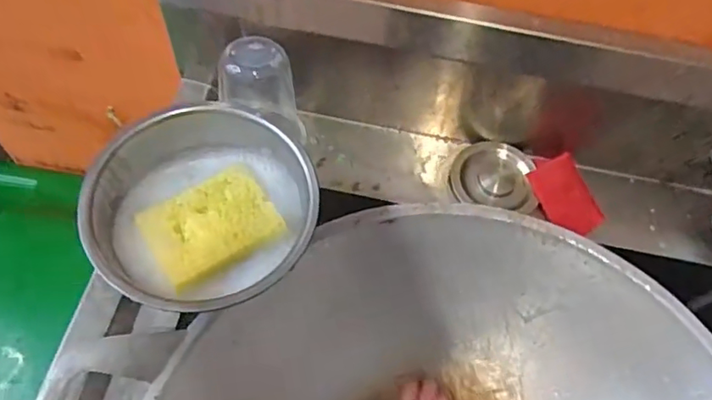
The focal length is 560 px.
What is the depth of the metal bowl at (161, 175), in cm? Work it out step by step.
Opposite edges: (77, 207), (319, 207)
True size ≈ 20.4 cm
Size in pixels = 319 - 77 = 242 px
Distance from the camera = focal length * true size / size in pixels = 560 * 20.4 / 242 = 47.2 cm
